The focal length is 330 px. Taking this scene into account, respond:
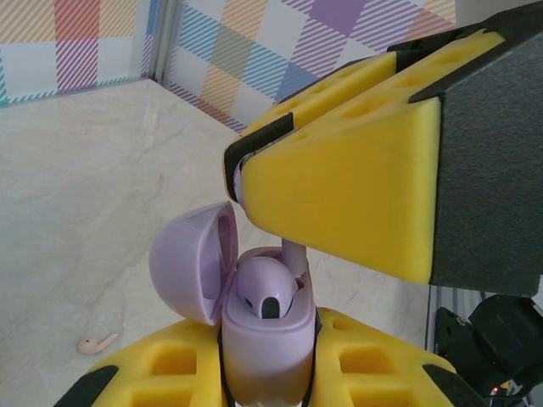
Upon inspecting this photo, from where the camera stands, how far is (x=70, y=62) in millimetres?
599

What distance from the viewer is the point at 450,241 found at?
0.203 ft

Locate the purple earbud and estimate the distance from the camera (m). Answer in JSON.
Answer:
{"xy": [293, 256], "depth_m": 0.083}

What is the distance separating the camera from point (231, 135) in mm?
695

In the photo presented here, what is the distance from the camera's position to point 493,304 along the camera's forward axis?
1.211ft

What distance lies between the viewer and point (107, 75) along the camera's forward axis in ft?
2.262

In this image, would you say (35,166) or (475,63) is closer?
(475,63)

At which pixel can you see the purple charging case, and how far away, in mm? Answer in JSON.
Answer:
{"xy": [265, 349], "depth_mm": 63}

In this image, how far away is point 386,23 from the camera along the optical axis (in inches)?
22.65

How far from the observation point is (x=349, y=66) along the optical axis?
10.8 centimetres

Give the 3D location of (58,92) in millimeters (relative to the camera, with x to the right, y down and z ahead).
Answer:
(-385, -206, 608)

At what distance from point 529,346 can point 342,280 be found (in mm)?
224

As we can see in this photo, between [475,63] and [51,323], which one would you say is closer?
[475,63]

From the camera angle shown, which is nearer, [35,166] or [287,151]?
[287,151]

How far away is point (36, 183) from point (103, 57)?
35.8cm

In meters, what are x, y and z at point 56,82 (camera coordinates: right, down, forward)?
(-0.380, -0.220, 0.595)

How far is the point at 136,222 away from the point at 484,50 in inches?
16.89

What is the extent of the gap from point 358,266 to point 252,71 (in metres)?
0.467

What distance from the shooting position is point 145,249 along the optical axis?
0.407 metres
